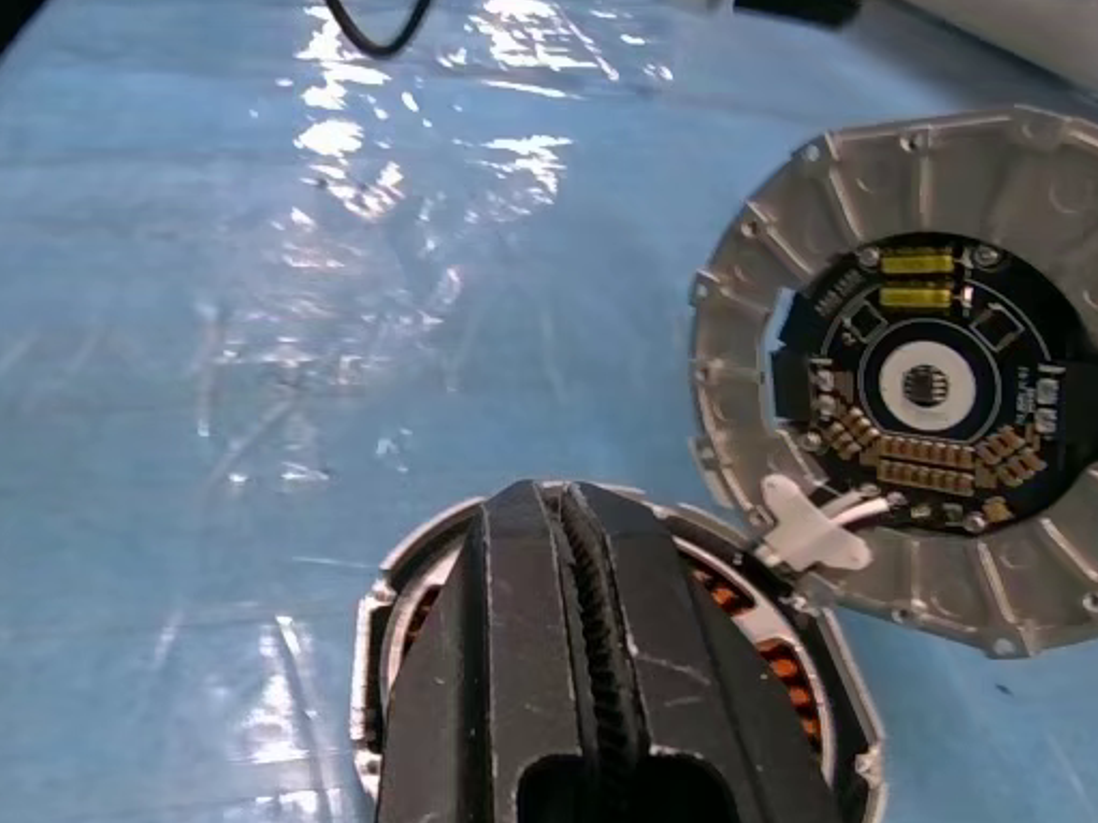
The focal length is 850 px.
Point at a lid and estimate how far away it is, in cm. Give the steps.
Location: (925, 321)
Endpoints: (921, 121), (921, 628)
Size in pixels = 628 - 121 = 507 px
Physical size ~ 8.5 cm
Depth = focal length * physical size / size in pixels = 850 * 8.5 / 507 = 14.3 cm
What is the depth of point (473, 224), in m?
0.364
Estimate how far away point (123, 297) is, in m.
0.299
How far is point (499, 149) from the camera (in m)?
0.434
